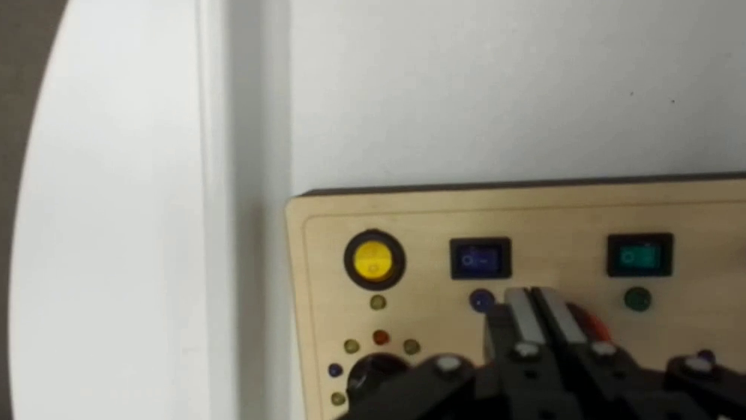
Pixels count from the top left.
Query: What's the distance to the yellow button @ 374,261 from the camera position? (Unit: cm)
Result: 19.5 cm
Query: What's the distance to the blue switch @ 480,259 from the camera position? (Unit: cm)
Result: 19.0 cm
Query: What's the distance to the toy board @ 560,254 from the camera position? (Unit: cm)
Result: 18.7 cm
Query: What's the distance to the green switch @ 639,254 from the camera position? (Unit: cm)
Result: 18.3 cm
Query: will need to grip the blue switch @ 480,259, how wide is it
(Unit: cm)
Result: 1.4 cm
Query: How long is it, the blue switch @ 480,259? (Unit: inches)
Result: 0.8 in
